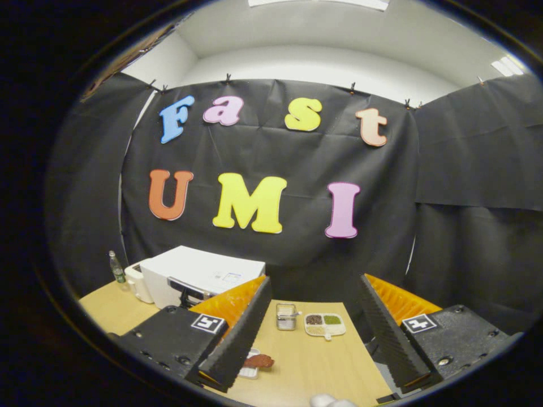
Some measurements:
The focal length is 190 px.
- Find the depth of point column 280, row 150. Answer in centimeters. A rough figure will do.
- Looks like 90 cm.
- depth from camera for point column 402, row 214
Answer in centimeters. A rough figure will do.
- Maybe 78 cm.
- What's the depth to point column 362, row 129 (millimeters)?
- 834 mm or so.
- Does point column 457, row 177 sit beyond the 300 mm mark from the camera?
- Yes.
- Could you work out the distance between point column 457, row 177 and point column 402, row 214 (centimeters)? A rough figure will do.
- About 39 cm apart.
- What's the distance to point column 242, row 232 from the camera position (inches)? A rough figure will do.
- Looks like 35 in.
